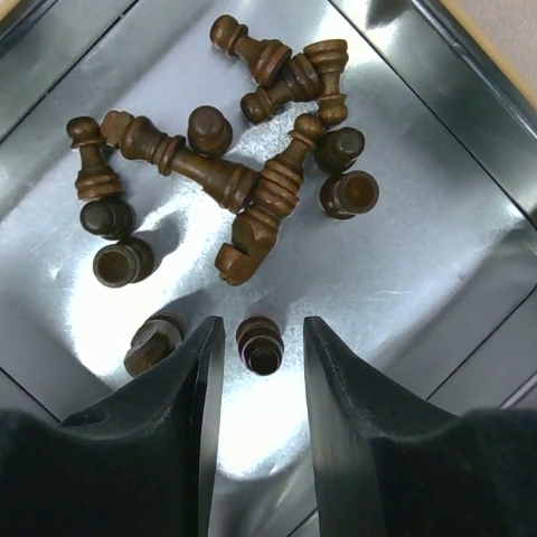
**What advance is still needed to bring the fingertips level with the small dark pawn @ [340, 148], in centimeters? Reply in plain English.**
About 4.7 cm, forward only.

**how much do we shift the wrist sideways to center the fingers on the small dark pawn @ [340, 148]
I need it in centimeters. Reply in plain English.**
Roughly 2.5 cm right for the small dark pawn @ [340, 148].

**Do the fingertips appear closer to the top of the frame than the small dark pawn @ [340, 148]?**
No.

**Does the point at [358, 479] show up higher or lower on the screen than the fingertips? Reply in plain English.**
In the shot, the point at [358, 479] appears lower than the fingertips.

